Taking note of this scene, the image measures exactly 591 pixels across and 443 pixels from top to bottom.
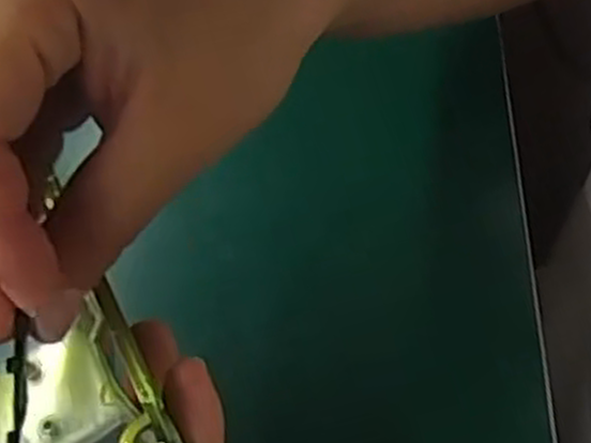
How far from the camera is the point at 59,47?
0.543 feet

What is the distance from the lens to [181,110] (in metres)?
0.183

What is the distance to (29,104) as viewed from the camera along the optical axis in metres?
0.165

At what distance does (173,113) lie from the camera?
182mm

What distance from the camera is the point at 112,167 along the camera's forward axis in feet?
0.603

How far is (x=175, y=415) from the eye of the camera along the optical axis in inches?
7.79

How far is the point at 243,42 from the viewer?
0.184 m

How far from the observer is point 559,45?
0.448 meters

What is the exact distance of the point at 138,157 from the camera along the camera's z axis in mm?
184
